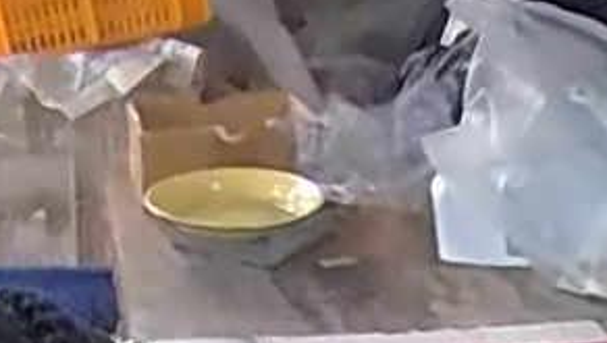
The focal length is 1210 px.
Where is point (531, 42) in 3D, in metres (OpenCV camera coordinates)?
(0.181, -0.102, 0.980)

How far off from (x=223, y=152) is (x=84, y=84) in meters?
0.388

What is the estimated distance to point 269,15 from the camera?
1.900 meters

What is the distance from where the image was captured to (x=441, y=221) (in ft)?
3.073

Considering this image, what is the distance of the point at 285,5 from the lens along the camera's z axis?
81.83 inches

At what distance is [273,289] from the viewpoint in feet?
2.956

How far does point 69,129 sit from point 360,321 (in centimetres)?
67.9

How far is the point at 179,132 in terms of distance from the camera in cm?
113.7

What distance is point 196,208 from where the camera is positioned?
0.908 metres

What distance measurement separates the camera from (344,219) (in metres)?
0.982

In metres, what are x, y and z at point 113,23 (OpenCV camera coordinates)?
(-0.242, -0.187, 1.552)

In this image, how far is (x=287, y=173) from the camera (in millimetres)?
992

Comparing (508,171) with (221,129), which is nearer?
(508,171)

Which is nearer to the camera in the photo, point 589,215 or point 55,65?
point 589,215

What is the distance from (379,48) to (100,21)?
0.458 meters

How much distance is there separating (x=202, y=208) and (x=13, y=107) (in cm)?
61.1

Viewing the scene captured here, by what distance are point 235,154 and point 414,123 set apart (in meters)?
0.161

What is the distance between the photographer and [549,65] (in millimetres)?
988

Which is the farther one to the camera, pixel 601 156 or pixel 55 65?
pixel 55 65

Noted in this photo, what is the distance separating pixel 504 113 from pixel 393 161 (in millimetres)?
155

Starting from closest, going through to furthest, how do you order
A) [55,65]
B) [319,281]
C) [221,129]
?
[319,281] < [221,129] < [55,65]

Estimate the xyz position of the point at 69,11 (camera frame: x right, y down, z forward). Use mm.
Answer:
(-294, -200, 1534)

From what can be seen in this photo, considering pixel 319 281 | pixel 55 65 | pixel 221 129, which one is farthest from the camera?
pixel 55 65
